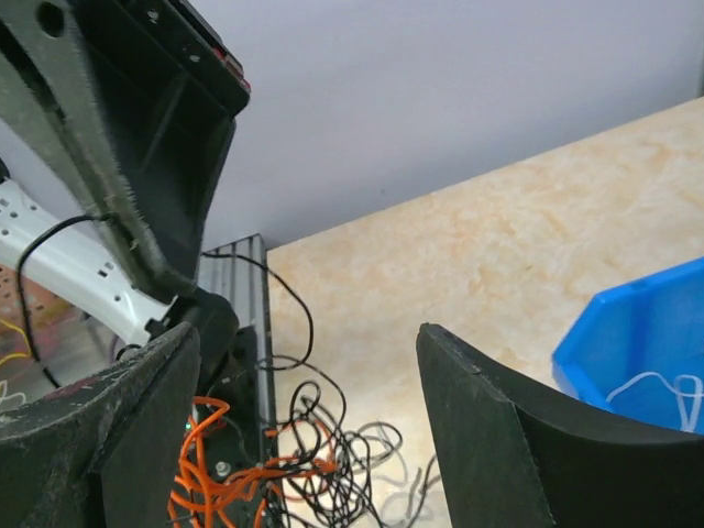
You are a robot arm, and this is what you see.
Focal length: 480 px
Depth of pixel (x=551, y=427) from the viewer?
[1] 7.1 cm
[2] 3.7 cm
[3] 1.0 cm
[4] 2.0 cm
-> [1] 7.1 cm
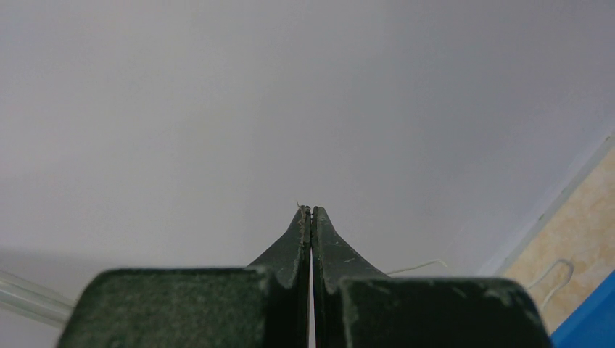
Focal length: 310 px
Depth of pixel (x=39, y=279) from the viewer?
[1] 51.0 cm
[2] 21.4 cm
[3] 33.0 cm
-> [1] 51.0 cm
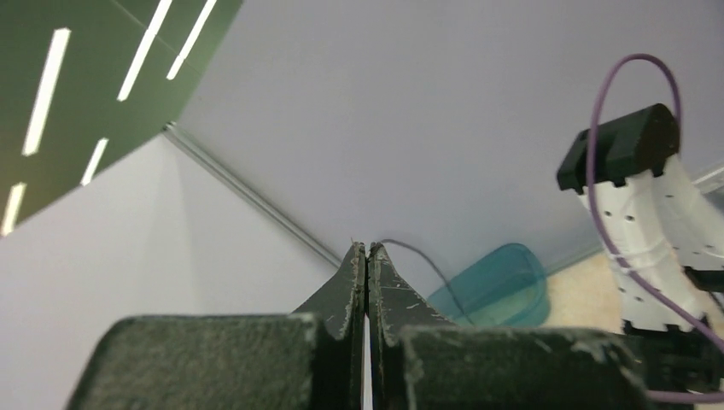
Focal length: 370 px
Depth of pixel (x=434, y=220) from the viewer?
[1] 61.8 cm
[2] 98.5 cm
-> [2] 98.5 cm
